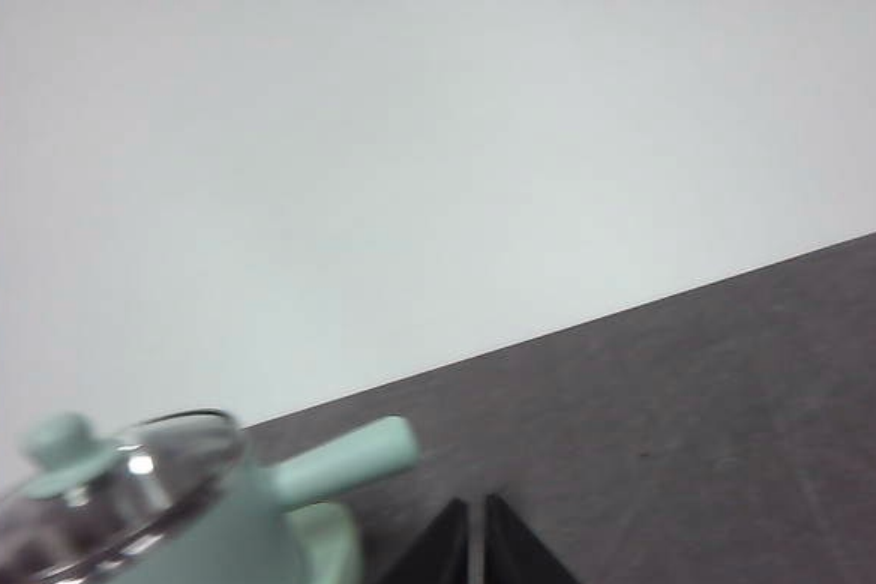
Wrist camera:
The side-to-side move that centers the gripper on the pot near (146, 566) is 0.142 m left.
To point right at the pot, the image-frame shift for the gripper is down.
In camera coordinates, the pot has a depth of 0.294 m.
